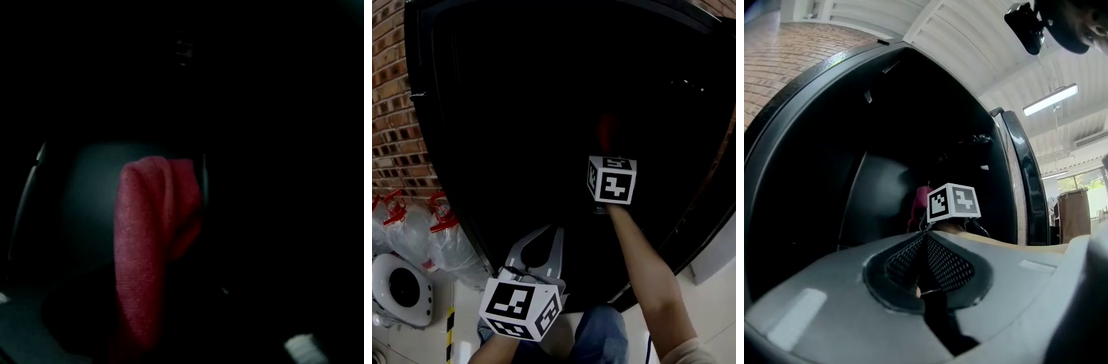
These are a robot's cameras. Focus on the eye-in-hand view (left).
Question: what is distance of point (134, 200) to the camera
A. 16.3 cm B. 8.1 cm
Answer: B

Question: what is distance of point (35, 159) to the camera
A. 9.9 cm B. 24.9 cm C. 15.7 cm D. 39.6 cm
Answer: C

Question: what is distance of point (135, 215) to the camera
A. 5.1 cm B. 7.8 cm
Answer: B

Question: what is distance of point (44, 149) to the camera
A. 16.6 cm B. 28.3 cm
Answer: A

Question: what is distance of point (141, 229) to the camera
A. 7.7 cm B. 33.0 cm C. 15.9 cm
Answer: A

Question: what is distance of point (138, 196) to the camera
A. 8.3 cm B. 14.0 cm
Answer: A

